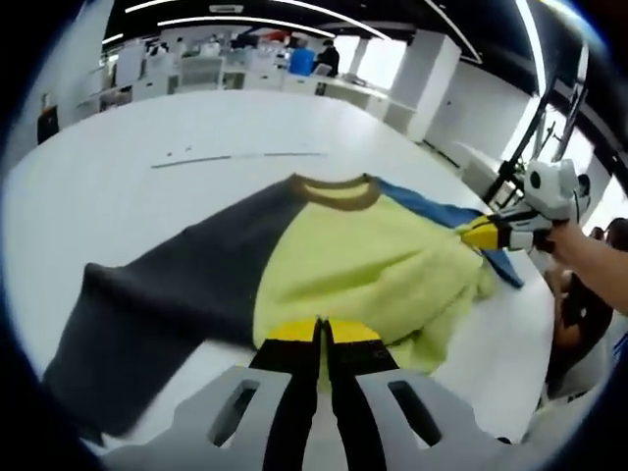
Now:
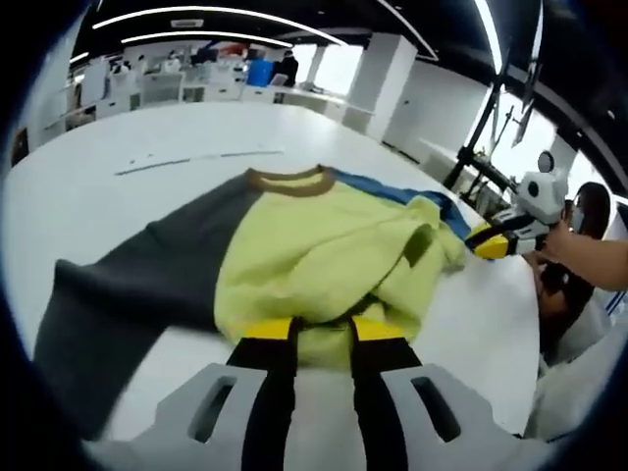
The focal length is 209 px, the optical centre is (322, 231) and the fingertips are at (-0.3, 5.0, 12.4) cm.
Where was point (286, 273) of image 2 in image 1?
[327, 295]
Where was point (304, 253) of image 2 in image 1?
[347, 275]
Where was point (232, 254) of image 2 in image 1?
[272, 270]
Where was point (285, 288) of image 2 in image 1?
[326, 311]
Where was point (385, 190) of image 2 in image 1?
[428, 208]
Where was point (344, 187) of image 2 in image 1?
[390, 203]
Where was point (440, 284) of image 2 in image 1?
[467, 313]
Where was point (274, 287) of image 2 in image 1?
[314, 309]
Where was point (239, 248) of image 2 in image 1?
[281, 264]
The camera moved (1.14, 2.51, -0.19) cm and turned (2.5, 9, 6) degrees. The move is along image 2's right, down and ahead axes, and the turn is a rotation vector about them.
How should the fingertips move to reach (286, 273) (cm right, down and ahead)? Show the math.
Same point in image 1: (327, 295)
Lens distortion: small
Without the rotation = (327, 295) rotated by (-2.5, -9, -6) degrees = (301, 306)
Parallax in y = 306 - 273 = 33 px
Pixels from centre = 306 - 231 = 75 px
Depth = (focal length × move down - pixels from centre × move ahead) / parallax = (209 × 2.51 - 75 × (-0.19)) / 33 = (524.59 - (-14.25)) / 33 = 538.84 / 33 = 16.3 cm
Right of the camera = (x - centre x) × depth / focal length = (286 - 322) × 16.3 / 209 = -2.8 cm
Down from the camera = (y - centre y) × depth / focal length = (273 - 231) × 16.3 / 209 = 3.3 cm
Offset = (right, down, depth) - fingertips = (-2.8, 3.3, 16.3) - (-0.3, 5.0, 12.4) = (-2.5, -1.7, 3.9) cm
Between the fingers? no
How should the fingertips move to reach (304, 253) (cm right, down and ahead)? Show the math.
Same point in image 1: (347, 275)
Lens distortion: small
Without the rotation = (347, 275) rotated by (-2.5, -9, -6) degrees = (319, 283)
Parallax in y = 283 - 253 = 30 px
Pixels from centre = 283 - 231 = 52 px
Depth = (focal length × move down - pixels from centre × move ahead) / parallax = (209 × 2.51 - 52 × (-0.19)) / 30 = (524.59 - (-9.88)) / 30 = 534.47 / 30 = 17.8 cm
Right of the camera = (x - centre x) × depth / focal length = (304 - 322) × 17.8 / 209 = -1.5 cm
Down from the camera = (y - centre y) × depth / focal length = (253 - 231) × 17.8 / 209 = 1.9 cm
Offset = (right, down, depth) - fingertips = (-1.5, 1.9, 17.8) - (-0.3, 5.0, 12.4) = (-1.2, -3.1, 5.4) cm
Between the fingers? no
